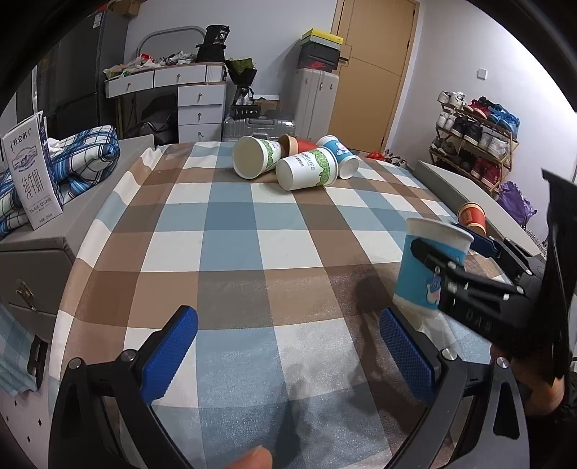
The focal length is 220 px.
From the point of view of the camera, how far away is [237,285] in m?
0.19

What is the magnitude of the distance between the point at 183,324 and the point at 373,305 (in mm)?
173

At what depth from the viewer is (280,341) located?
0.528 ft

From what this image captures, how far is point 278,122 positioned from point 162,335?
55.95 inches

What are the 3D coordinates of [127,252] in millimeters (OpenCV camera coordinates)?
(-174, 6, 193)

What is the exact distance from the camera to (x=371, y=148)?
2.16 m

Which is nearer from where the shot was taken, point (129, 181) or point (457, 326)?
point (457, 326)

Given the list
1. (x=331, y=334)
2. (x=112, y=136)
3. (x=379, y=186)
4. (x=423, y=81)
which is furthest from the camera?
(x=423, y=81)

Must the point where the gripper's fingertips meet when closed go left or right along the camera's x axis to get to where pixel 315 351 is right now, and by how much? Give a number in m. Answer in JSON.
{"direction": "right", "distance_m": 0.020}

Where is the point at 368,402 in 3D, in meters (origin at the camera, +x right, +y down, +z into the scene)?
(0.060, 0.116, 0.129)

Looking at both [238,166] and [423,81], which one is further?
[423,81]

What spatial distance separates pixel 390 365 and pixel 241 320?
130 mm

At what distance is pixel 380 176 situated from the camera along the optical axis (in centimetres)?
48.4

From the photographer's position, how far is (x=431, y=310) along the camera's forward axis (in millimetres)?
155

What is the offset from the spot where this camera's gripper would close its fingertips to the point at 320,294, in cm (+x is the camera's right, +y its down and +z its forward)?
(2.9, 0.9, 7.1)

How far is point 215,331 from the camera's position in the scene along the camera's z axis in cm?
15.7

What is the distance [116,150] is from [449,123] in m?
1.76

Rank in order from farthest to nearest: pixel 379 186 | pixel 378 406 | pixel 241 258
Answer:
pixel 379 186 > pixel 241 258 > pixel 378 406

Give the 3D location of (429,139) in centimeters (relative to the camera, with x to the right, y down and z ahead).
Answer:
(131.3, -101.1, 159.4)

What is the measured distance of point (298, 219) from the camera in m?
0.29

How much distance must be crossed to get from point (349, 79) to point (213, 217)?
85.11 inches

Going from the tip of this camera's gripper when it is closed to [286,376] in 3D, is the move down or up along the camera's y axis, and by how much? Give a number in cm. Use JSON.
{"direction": "down", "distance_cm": 5.8}

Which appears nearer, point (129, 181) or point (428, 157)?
point (129, 181)

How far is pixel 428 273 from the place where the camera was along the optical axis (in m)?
0.15

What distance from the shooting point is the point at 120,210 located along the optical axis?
23.5 centimetres

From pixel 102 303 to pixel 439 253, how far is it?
0.945ft

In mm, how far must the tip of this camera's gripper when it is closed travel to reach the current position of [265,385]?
63
